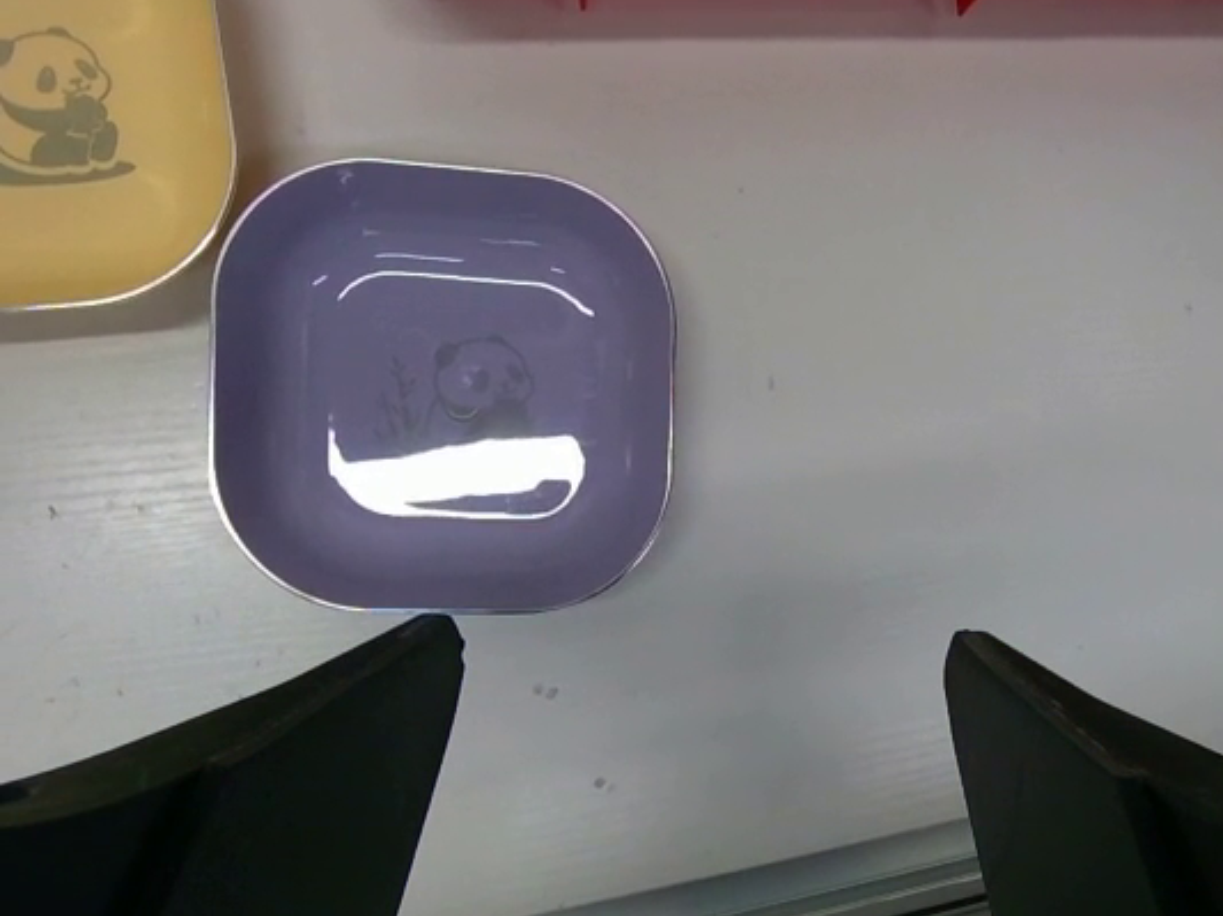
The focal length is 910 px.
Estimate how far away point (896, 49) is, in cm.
35.0
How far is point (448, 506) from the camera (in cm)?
32.3
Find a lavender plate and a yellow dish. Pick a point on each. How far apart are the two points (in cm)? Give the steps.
Lavender plate: at (441, 400), depth ≈ 32.1 cm
Yellow dish: at (115, 106), depth ≈ 29.2 cm
Offset in the image plane ≈ 13.5 cm
Depth offset = 32.1 - 29.2 = 2.9 cm
Straight-line distance = √(offset in the image plane² + depth offset²) = √(13.5² + 2.9²) = 13.8 cm
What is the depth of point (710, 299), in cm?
34.0
